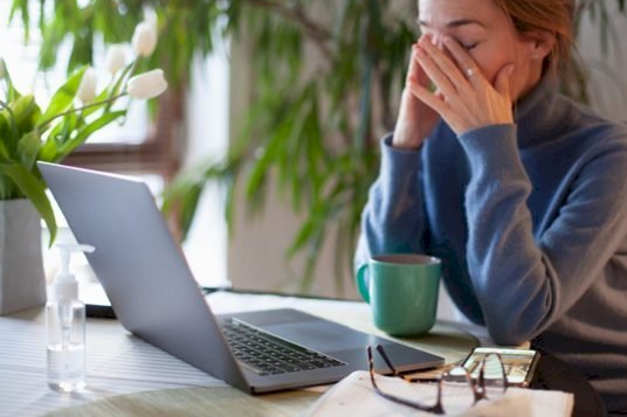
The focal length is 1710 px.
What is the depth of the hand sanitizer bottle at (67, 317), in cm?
180.3
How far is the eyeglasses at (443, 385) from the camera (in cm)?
172.9
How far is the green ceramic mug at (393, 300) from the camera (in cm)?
204.2
